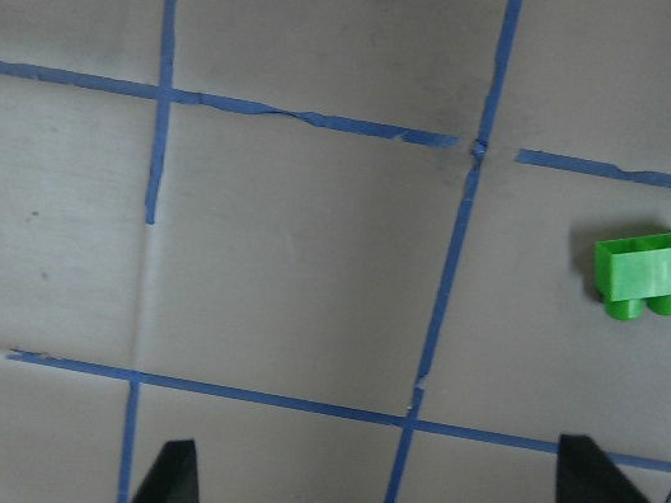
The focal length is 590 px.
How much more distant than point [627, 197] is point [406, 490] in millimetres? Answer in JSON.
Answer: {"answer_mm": 86}
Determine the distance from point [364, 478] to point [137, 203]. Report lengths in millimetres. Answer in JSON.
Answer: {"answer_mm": 307}
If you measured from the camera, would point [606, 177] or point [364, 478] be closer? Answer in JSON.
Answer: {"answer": "point [606, 177]"}
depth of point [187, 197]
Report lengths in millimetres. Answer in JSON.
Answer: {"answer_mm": 459}
